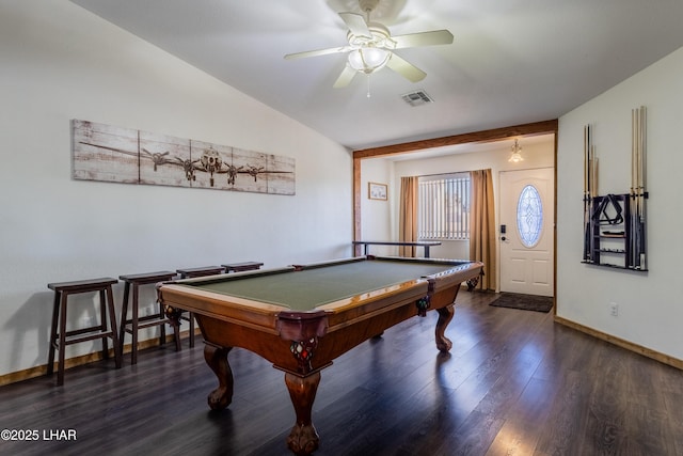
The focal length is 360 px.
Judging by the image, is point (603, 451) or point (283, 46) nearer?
point (603, 451)

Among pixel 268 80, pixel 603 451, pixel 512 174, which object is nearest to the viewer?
pixel 603 451

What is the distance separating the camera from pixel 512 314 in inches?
173

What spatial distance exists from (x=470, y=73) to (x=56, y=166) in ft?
11.7

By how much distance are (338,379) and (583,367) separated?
6.22 feet

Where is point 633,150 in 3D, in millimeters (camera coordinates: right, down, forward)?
(2515, -671, 3062)

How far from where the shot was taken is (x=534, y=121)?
415 centimetres

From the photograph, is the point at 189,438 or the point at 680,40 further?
the point at 680,40

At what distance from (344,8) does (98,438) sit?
3046 millimetres

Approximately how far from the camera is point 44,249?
276 cm

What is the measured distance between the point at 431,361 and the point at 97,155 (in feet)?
10.8

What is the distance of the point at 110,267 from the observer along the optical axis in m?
3.11

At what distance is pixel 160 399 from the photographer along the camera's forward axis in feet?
7.55

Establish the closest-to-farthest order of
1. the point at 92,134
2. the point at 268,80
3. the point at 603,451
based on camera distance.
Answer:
the point at 603,451 < the point at 92,134 < the point at 268,80

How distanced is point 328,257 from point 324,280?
2862 mm

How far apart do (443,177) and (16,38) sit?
5.77 meters

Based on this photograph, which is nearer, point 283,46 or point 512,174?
point 283,46

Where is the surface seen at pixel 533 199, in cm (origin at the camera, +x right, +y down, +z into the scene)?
(299, -45, 554)

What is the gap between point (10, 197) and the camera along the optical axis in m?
2.60

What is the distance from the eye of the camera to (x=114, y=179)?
123 inches

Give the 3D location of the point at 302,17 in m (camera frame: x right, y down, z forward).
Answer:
(-0.30, -1.60, 2.71)

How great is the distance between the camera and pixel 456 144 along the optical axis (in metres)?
4.84

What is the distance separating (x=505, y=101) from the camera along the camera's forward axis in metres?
3.69
